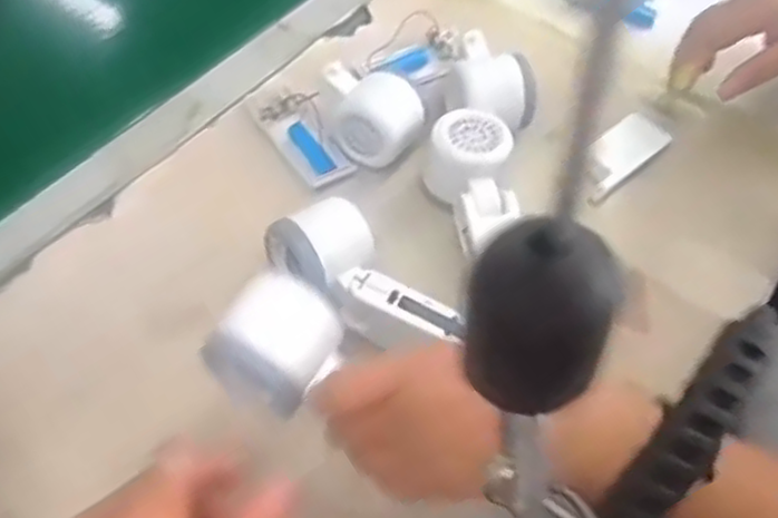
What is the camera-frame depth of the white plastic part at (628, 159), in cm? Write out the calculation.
Opposite edges: (588, 199), (671, 131)
True size parallel to the image plane ≈ 8.3 cm
Apparent size = √((671 - 588)² + (199 - 131)²) = 107 px
Focal length ≈ 770 px
Distance from the camera = focal length · true size / apparent size = 770 · 8.3 / 107 = 59.7 cm
